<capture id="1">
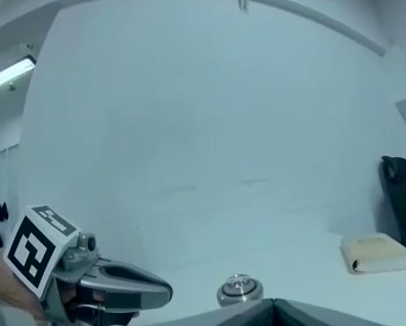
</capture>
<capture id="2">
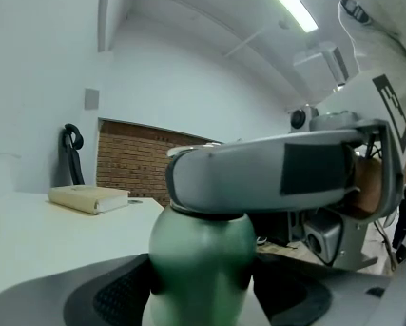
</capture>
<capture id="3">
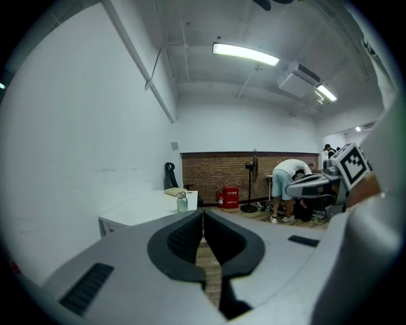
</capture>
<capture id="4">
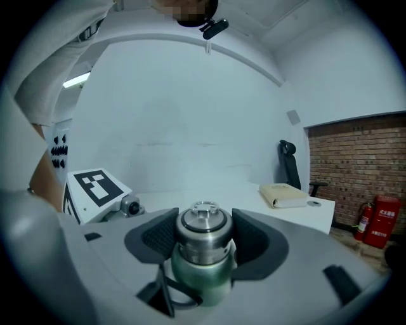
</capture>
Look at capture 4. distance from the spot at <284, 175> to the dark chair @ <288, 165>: 31.6 cm
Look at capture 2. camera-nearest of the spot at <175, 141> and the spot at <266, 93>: the spot at <175, 141>
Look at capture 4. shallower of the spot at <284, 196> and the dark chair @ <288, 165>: the spot at <284, 196>
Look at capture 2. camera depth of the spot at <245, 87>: 270.6 cm
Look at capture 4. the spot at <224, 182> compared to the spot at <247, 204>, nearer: the spot at <247, 204>
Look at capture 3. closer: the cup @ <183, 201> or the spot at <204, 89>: the cup @ <183, 201>
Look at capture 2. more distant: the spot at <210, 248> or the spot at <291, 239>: the spot at <291, 239>
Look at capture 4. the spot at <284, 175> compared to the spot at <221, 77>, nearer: the spot at <221, 77>
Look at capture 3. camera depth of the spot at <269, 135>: 251.5 cm
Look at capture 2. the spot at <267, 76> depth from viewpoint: 295.1 cm
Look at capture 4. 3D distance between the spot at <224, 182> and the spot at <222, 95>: 71.0 cm
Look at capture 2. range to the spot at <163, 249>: 6.2 cm
